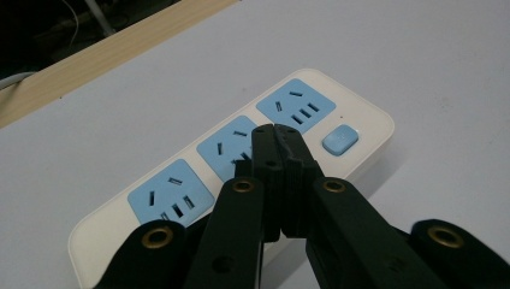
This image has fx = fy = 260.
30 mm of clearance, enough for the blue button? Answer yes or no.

Yes

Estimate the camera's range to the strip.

137 mm

